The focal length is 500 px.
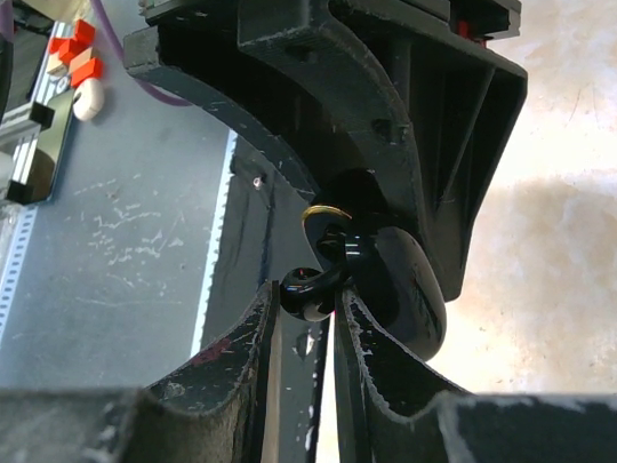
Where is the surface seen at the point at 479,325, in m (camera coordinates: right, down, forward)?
(0.102, 0.056, 0.292)

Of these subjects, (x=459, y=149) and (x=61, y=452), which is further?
(x=459, y=149)

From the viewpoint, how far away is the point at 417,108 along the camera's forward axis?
0.137 metres

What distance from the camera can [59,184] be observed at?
64.6cm

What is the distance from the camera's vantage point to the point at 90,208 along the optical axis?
583mm

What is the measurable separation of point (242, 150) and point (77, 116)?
0.995 feet

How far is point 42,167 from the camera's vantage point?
677mm

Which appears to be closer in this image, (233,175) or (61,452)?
(61,452)

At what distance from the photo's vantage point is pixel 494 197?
30.8 cm

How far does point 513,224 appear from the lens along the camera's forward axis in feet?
0.973

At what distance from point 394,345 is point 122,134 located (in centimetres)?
56.3

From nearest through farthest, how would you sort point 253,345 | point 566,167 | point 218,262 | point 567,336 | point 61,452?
point 61,452, point 253,345, point 567,336, point 566,167, point 218,262

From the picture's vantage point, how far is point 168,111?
54.7cm

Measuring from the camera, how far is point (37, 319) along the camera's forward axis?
582 millimetres

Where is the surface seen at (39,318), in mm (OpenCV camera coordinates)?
(-312, 101, 581)

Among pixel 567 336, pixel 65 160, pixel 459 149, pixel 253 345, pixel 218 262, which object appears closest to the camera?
pixel 253 345

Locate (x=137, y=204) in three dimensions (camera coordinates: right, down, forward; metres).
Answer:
(-0.181, -0.029, 0.530)

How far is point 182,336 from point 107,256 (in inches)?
6.26

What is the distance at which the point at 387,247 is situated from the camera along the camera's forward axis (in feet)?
0.424

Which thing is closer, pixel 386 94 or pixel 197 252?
pixel 386 94

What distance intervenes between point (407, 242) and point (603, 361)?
0.605ft

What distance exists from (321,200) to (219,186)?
32.2 cm

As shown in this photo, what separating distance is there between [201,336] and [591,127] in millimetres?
326
